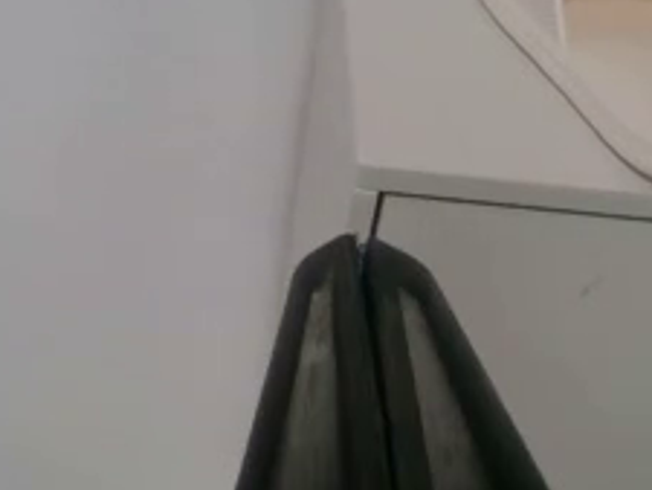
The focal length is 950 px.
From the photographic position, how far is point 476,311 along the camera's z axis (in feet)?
1.161

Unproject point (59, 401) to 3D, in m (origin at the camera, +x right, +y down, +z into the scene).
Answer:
(-0.219, 0.128, 0.756)

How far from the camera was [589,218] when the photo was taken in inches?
13.16

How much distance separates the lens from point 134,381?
0.744 metres

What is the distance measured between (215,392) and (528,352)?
42.6 cm

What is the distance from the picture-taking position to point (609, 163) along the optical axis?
336 mm

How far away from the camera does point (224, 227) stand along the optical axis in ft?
2.177

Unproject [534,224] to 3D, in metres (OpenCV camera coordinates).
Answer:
(0.072, -0.007, 0.333)

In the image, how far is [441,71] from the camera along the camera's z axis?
14.68 inches

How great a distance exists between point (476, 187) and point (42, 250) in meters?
0.434

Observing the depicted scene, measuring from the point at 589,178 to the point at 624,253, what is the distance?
3.5 cm

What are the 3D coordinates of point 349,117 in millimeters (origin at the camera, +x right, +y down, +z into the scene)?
(8, -46, 347)

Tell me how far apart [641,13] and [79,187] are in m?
0.386

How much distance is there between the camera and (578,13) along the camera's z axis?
39.8 centimetres

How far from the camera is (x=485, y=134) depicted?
338mm

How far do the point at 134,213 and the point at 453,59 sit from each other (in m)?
0.333

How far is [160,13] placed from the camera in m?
0.578
